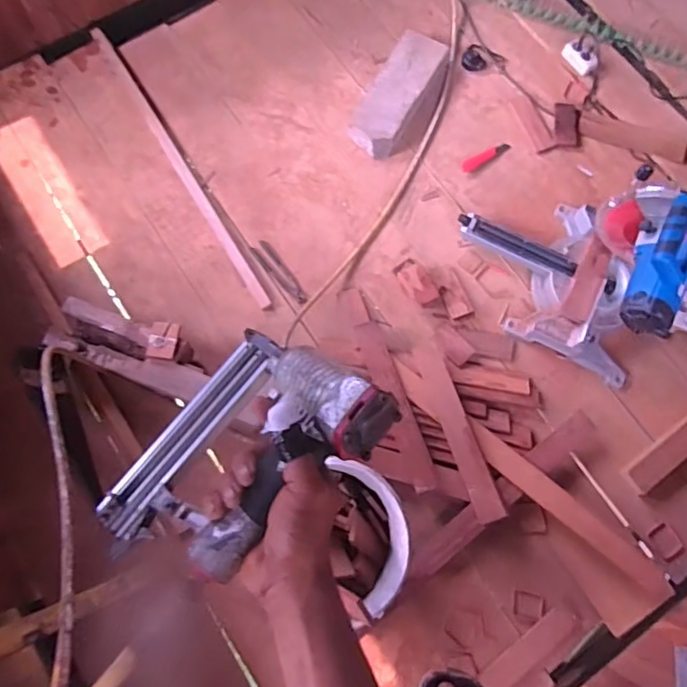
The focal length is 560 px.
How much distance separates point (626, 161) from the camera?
64.10 inches

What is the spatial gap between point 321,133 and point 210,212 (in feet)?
1.38

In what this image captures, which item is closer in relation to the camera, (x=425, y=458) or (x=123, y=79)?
(x=425, y=458)

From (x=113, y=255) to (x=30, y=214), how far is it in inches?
10.39

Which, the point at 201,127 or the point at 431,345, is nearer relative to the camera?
the point at 431,345

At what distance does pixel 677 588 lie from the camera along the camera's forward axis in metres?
1.38

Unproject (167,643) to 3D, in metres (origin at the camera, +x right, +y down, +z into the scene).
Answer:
(-0.404, 0.688, 1.276)

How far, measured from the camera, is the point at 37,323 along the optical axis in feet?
4.81

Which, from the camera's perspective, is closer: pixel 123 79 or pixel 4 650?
pixel 4 650

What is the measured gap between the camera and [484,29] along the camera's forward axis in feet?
5.75

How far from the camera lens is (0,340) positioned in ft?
4.70

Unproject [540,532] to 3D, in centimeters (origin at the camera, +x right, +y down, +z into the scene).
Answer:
(50.2, 48.1, 141.7)

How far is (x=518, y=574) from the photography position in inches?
54.35

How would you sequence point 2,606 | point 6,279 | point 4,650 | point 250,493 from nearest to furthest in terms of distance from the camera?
point 250,493 < point 4,650 < point 2,606 < point 6,279

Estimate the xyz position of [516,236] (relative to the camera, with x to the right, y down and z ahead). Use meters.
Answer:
(0.476, -0.294, 1.532)

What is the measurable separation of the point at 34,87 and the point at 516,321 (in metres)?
1.62

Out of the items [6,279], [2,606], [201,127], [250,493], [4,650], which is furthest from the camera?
[201,127]

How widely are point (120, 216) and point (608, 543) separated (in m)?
1.60

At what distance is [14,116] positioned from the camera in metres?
1.70

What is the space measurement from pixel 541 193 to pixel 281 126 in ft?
2.66

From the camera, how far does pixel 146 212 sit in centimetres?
162.4

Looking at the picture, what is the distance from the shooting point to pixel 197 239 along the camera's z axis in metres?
1.60

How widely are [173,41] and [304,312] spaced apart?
991 mm
